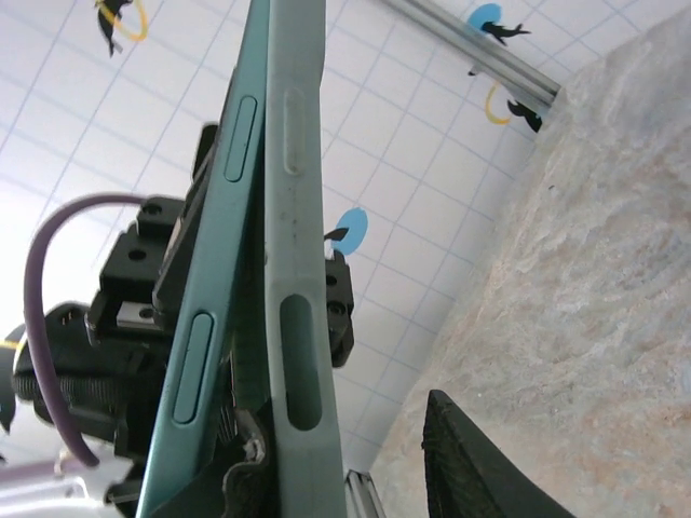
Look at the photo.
Operator: Depth-wise, which is further back, pixel (147, 430) or pixel (224, 183)?
Robot: pixel (147, 430)
Operator: Need depth of pixel (99, 298) from the camera.
Robot: 15.8 centimetres
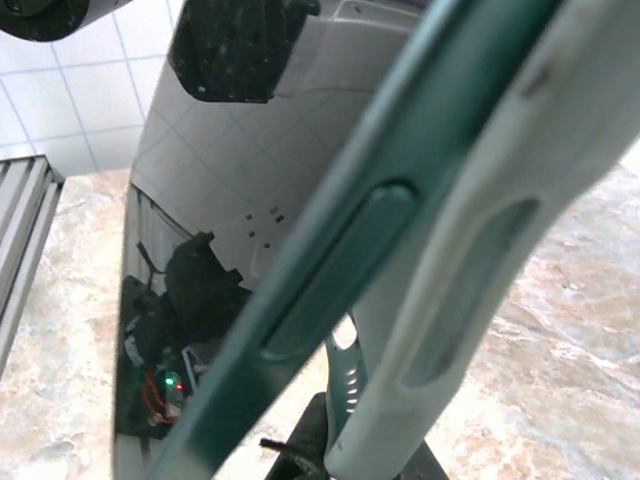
Operator: Depth-wise, which is further back, pixel (584, 405) or pixel (45, 294)?
Robot: pixel (45, 294)
Operator: Need depth of pixel (441, 440) from the camera.
Robot: 31.0 centimetres
